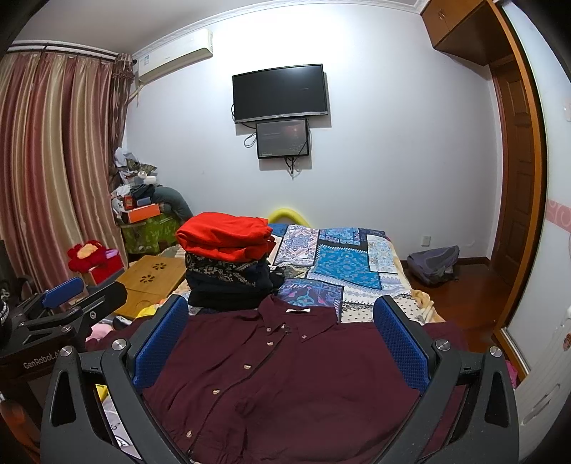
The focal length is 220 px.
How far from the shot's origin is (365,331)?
423 mm

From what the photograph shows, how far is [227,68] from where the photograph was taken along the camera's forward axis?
144.9 cm

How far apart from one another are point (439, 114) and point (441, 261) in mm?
1201

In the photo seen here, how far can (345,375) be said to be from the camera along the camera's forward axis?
0.307 m

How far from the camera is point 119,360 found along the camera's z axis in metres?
0.054

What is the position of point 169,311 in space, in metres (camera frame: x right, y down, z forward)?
(-0.051, 0.035, 0.090)

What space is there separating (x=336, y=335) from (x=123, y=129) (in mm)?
2602

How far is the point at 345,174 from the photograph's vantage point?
5.254ft

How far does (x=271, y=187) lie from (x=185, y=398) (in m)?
1.635

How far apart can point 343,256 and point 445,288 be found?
45.83 inches

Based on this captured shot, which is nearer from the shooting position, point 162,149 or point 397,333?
point 397,333

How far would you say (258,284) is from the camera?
1.872 feet

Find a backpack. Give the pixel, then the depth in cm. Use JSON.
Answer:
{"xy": [433, 262], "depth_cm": 136.5}

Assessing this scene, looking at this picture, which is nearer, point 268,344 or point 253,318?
point 268,344

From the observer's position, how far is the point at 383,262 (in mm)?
840

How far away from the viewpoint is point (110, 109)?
1448mm

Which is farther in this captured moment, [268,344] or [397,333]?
[268,344]

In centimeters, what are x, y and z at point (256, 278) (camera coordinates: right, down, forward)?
(-5.8, 11.3, 57.3)
